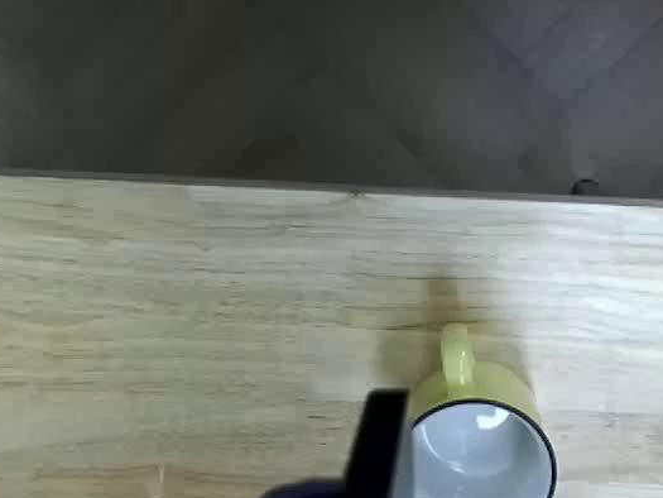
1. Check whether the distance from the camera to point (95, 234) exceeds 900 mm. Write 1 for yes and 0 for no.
0
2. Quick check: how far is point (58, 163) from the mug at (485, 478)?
~921 mm
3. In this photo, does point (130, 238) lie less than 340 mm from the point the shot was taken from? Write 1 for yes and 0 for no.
0
